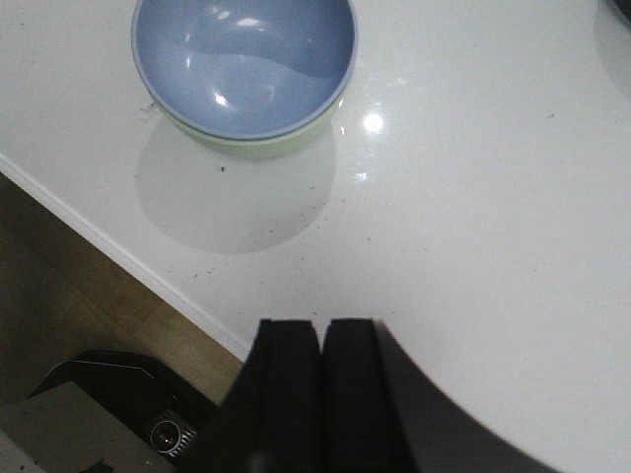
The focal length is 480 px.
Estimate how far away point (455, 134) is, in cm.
35.8
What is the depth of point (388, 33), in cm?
39.0
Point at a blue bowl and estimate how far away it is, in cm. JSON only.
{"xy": [240, 69], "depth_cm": 35.6}
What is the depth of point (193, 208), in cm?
33.4
